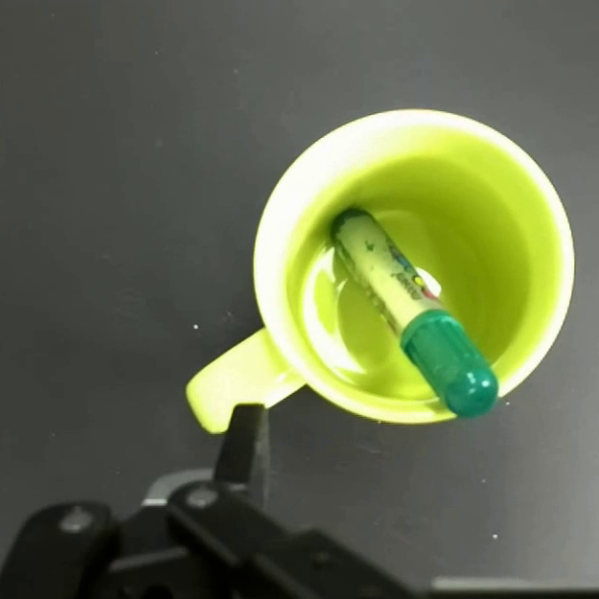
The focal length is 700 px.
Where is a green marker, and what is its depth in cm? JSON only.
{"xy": [437, 346], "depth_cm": 18.5}
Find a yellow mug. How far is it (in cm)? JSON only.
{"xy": [421, 166], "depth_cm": 21.7}
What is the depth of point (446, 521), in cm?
27.9
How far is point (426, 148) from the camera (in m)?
0.205
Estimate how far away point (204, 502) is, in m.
0.114
